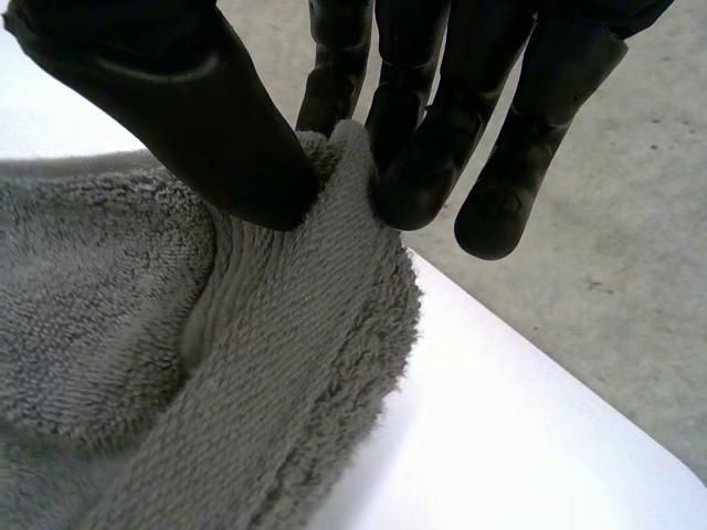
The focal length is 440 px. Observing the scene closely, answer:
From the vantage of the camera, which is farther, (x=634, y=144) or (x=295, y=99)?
(x=295, y=99)

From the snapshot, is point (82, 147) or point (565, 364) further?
point (565, 364)

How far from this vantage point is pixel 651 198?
0.47m

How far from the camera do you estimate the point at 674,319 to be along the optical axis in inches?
19.07

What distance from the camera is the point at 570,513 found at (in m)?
0.37

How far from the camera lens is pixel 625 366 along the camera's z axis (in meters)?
0.52

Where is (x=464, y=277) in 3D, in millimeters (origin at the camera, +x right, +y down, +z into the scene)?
(154, 22, 585)

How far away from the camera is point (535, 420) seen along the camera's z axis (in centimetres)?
44.5

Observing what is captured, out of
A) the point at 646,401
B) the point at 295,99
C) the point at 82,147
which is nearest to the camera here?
the point at 82,147

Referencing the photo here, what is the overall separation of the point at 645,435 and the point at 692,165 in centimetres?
31.6

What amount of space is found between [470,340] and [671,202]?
26.2cm

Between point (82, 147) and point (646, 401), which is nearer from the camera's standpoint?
point (82, 147)

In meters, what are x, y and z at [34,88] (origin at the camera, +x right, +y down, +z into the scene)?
(-0.336, -0.185, 0.460)

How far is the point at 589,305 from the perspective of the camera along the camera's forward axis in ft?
1.71

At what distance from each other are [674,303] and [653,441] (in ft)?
0.56

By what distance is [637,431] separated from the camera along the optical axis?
514mm

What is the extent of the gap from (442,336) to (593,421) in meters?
0.20

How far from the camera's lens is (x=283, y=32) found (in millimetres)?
637

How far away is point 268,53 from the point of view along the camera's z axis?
0.66 metres

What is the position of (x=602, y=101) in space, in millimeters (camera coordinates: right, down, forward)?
(279, -177, 476)

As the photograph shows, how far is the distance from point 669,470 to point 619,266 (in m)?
0.23

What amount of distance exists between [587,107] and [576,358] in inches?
11.78

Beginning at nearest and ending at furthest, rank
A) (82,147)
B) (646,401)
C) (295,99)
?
1. (82,147)
2. (646,401)
3. (295,99)
